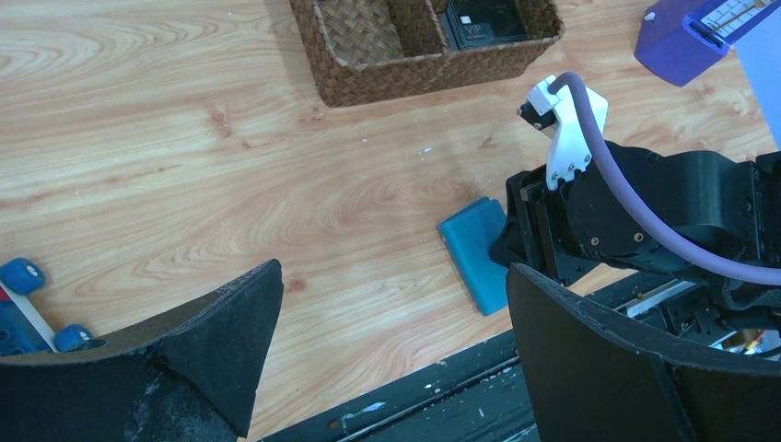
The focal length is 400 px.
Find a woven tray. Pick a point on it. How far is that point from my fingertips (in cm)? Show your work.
Where the fingertips would meet: at (393, 271), depth ≈ 14.9 cm
Woven tray: at (362, 73), depth ≈ 35.4 cm
Ahead = object depth − fingertip depth = 35.4 − 14.9 = 20.5 cm
Right of the fingertips ≈ -3.0 cm
Down from the fingertips ≈ -15.3 cm
Straight-line distance = √(ahead² + right² + down²) = √(20.5² + (-3.0)² + (-15.3)²) = 25.8 cm
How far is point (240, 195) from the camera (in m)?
0.369
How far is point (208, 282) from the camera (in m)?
0.347
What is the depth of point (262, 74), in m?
0.396
